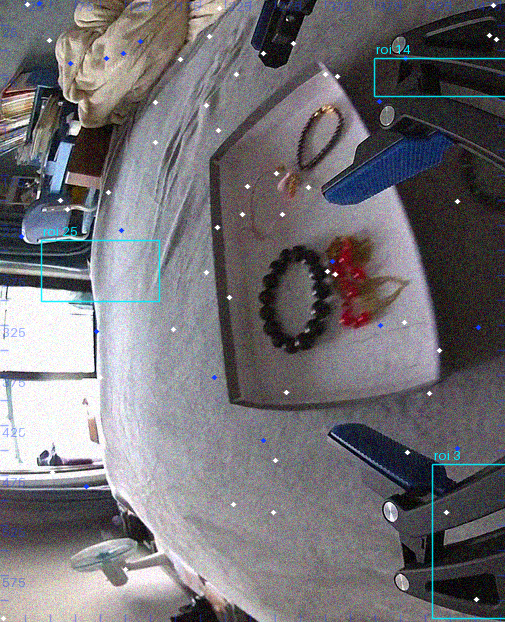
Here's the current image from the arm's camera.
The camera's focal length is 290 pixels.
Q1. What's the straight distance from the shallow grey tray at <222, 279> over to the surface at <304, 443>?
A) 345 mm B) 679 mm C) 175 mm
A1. C

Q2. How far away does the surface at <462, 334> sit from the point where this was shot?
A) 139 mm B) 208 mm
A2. A

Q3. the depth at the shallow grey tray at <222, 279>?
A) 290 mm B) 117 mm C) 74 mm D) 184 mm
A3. A

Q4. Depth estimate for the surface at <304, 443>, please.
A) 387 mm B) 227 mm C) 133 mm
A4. B

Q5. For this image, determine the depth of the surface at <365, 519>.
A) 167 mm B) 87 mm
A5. A

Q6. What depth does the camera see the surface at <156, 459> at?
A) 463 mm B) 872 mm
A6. A

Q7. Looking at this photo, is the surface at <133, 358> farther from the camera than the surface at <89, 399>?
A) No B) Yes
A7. A

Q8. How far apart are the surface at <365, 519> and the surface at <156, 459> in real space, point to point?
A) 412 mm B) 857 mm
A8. A

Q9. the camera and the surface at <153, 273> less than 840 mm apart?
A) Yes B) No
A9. A

